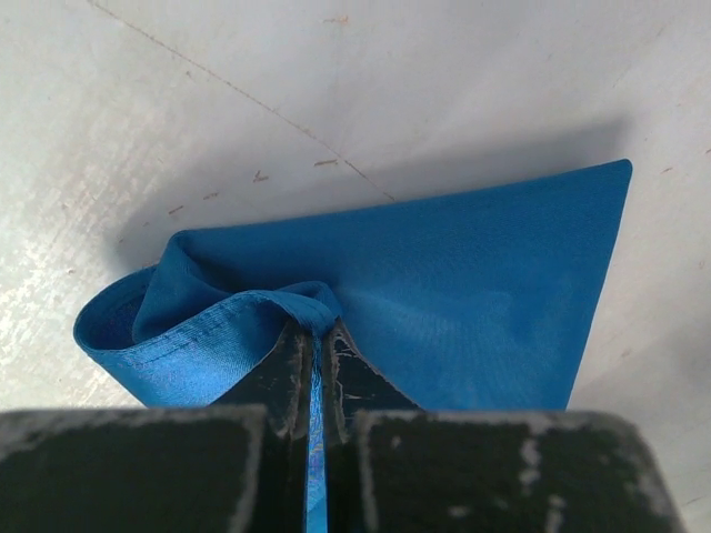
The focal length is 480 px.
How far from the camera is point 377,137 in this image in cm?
13.7

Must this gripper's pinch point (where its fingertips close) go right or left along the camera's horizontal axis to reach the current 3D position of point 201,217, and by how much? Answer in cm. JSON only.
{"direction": "left", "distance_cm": 3.5}

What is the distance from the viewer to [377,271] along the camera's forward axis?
6.30 inches

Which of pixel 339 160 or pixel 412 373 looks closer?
pixel 339 160

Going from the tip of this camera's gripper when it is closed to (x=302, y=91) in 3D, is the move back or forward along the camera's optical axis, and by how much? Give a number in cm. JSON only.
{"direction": "back", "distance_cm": 2.5}

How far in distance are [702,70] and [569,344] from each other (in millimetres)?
101

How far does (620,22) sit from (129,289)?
0.157 meters

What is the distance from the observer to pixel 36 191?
126 millimetres

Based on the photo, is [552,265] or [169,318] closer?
[169,318]

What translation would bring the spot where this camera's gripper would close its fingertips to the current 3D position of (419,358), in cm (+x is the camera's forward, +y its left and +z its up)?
(3.6, -3.5, -1.7)

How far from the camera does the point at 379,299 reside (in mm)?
166

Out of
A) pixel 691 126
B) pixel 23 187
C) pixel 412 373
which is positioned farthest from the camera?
pixel 412 373

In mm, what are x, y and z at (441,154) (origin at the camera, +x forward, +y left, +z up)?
(144, -25, 33)

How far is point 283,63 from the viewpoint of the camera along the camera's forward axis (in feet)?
0.391

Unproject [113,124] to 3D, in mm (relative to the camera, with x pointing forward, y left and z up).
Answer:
(119, 63, 37)

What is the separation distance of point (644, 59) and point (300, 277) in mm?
118

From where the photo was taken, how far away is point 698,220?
0.184m

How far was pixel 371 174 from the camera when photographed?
144 millimetres

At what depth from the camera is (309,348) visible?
111 millimetres

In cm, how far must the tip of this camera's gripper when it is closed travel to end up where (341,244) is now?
2.6

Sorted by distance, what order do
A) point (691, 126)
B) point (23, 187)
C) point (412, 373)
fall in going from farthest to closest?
point (412, 373) > point (691, 126) > point (23, 187)

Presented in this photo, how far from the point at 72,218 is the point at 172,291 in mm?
36

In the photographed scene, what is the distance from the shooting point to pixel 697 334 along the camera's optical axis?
0.763 ft

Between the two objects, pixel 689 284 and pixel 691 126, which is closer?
pixel 691 126

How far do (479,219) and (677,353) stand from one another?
0.507 feet

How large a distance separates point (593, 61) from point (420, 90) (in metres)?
0.050

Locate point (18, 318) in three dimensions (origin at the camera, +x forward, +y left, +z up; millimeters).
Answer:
(151, 112, -17)
